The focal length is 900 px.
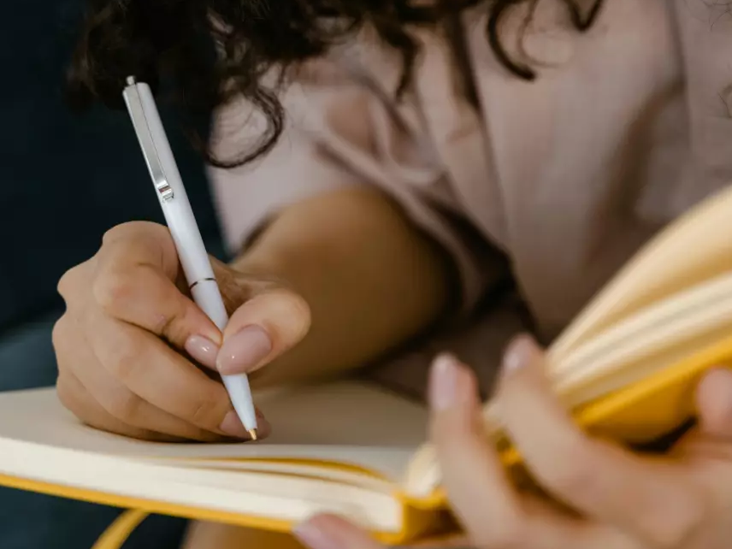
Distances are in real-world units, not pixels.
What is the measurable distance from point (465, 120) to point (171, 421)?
0.91 ft

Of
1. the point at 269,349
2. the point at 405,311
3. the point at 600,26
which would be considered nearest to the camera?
the point at 269,349

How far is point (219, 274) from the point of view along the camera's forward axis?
0.46 m

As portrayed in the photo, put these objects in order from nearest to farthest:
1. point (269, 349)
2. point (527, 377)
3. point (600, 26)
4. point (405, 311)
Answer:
point (527, 377)
point (269, 349)
point (600, 26)
point (405, 311)

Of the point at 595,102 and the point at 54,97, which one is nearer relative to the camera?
the point at 595,102

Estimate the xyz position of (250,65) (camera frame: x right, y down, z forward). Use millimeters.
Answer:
(-73, -134, 572)

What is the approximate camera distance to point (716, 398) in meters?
0.27

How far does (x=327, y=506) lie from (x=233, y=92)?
1.20ft

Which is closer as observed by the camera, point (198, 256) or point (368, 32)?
point (198, 256)

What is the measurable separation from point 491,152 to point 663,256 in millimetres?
337

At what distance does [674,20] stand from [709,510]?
1.07 ft

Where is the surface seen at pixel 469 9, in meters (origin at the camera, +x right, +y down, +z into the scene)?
(0.06, -0.16, 0.56)

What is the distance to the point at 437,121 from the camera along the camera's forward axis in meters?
0.58

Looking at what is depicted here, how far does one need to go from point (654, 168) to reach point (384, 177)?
0.58 feet

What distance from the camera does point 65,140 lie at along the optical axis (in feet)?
2.34

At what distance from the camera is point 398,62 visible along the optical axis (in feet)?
1.94

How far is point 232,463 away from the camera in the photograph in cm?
32

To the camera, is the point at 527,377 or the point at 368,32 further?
the point at 368,32

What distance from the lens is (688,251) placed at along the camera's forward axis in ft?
0.84

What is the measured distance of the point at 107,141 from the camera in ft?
2.41

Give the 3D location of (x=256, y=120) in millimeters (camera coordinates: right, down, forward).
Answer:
(-76, -106, 619)

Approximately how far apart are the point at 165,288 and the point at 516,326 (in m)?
0.30

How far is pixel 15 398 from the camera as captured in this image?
461mm
